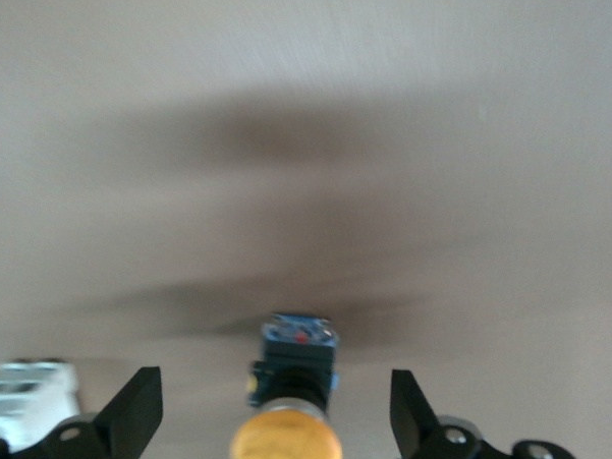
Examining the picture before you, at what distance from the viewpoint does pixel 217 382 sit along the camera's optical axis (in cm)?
22.3

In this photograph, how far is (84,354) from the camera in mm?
217

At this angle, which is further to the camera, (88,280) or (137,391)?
(88,280)

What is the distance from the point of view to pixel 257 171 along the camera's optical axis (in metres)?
0.19

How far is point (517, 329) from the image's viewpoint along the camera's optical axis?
0.21m

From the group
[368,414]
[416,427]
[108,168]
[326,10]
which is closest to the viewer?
[416,427]

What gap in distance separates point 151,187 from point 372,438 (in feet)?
0.63

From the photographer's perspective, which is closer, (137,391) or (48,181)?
(137,391)

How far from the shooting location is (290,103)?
0.18 m

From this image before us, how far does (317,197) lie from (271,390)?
9.0cm

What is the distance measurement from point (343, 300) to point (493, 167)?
3.86 inches

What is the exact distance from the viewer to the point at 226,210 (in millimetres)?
192

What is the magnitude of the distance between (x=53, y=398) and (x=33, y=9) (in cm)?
18.5

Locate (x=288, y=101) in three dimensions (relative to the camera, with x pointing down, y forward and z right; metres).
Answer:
(-0.057, 0.176, -0.008)

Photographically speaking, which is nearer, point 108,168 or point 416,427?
point 416,427

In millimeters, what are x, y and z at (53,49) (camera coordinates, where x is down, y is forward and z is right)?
(-78, 170, -109)

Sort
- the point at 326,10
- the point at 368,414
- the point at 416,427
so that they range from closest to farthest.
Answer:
1. the point at 416,427
2. the point at 326,10
3. the point at 368,414

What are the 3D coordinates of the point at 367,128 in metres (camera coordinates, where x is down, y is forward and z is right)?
(-0.046, 0.180, 0.028)

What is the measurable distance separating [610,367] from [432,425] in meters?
0.17

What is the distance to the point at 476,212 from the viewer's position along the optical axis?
0.19 meters

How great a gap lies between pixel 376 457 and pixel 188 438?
0.12m

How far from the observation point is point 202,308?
0.685 ft

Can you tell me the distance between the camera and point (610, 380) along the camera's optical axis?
0.22m
